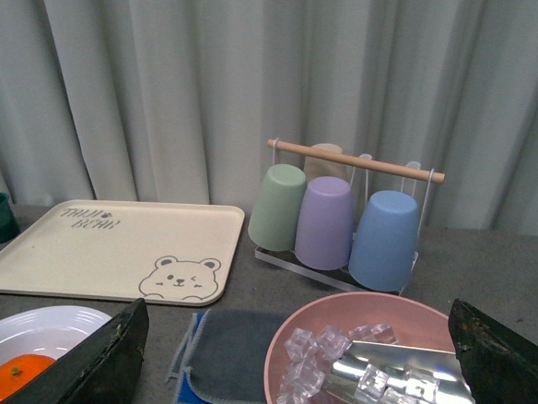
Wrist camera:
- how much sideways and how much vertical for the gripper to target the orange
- left by 24.4 centimetres and down by 22.6 centimetres
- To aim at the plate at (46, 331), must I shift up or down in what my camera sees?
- down
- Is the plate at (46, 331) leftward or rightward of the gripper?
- left
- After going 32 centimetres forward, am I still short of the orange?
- no
